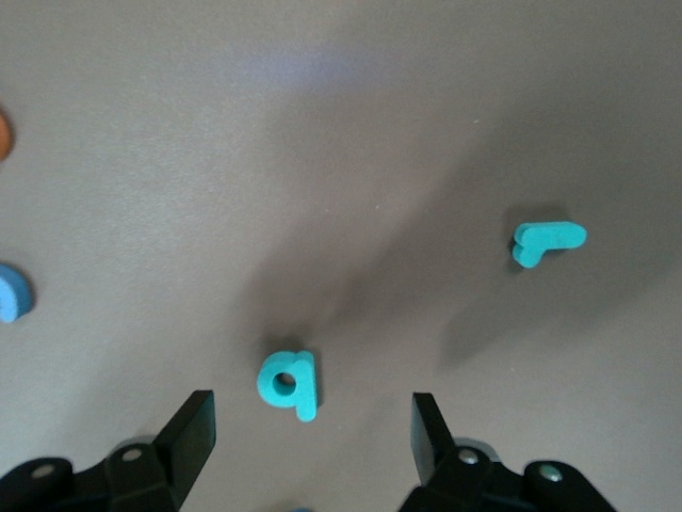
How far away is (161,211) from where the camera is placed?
163 mm

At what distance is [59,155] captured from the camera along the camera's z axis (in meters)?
0.155

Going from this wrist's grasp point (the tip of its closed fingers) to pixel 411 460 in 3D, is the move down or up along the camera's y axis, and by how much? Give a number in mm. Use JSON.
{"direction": "down", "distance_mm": 40}

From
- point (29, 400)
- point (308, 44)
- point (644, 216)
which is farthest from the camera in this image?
point (29, 400)

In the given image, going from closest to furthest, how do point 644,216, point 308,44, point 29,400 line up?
point 308,44 < point 644,216 < point 29,400

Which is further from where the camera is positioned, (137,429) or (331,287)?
(137,429)

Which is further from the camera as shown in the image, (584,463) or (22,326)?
(584,463)

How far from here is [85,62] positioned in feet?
0.478

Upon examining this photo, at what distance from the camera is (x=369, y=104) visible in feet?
0.497

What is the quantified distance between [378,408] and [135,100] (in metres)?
0.163

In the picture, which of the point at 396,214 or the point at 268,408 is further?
the point at 268,408

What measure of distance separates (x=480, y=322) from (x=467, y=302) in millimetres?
12

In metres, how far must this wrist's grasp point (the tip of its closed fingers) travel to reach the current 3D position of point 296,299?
0.045

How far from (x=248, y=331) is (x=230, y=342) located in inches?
0.40

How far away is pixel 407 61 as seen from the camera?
0.147 meters

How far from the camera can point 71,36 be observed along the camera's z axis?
0.469ft

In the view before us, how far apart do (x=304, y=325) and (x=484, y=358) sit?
82mm

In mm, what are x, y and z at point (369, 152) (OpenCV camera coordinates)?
(10, -40, 157)

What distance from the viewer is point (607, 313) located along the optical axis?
179 mm

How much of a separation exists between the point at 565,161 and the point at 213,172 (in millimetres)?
136

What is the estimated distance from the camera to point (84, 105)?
0.492 feet

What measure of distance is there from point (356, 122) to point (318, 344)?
3.71 inches

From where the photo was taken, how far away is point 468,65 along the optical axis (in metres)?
0.148

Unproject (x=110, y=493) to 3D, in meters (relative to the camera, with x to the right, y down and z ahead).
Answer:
(-0.053, 0.053, 0.092)

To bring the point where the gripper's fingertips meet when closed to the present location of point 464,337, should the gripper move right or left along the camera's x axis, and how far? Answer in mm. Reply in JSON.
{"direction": "right", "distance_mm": 64}

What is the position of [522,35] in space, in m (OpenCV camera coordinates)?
(0.064, -0.079, 0.145)

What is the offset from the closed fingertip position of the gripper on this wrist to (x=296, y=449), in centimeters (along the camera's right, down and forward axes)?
(-1.2, 3.3, 3.5)
